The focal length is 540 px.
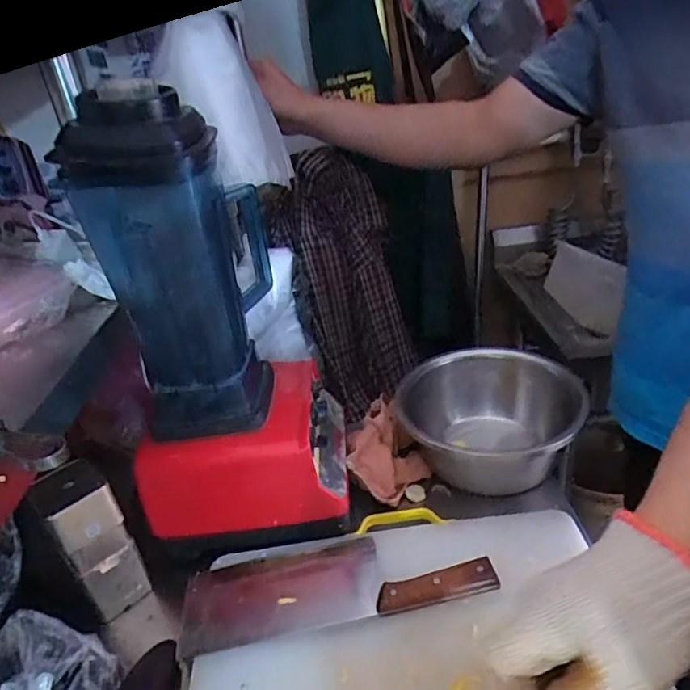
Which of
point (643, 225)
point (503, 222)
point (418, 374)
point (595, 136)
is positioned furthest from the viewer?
point (503, 222)

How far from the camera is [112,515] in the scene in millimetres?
565

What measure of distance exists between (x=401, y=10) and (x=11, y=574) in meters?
1.046

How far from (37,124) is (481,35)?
32.82 inches

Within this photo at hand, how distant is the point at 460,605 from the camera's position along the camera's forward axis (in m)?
0.518

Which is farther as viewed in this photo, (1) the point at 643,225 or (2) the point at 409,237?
(2) the point at 409,237

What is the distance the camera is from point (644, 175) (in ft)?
2.089

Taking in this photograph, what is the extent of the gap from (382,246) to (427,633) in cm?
79.9

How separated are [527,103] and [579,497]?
81.8cm

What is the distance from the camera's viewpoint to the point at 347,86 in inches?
38.60

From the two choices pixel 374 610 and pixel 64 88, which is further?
pixel 64 88

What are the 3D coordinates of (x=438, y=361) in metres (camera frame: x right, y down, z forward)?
(0.136, 0.024, 0.787)

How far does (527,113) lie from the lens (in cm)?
87.9

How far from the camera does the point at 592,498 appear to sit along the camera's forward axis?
1.184 meters

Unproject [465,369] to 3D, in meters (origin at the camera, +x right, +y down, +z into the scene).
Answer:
(0.178, 0.036, 0.797)

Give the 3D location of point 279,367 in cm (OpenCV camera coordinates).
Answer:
(-8.6, 2.9, 70.5)

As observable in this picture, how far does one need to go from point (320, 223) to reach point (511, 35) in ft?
1.758

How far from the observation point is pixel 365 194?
3.487 ft

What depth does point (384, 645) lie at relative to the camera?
0.500 meters

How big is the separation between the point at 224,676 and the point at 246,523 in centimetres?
15.0

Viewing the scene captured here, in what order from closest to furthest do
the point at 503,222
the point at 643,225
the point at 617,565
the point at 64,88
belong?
the point at 617,565, the point at 64,88, the point at 643,225, the point at 503,222

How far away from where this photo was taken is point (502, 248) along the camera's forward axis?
1.300 metres

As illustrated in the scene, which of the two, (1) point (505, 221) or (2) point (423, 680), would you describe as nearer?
(2) point (423, 680)
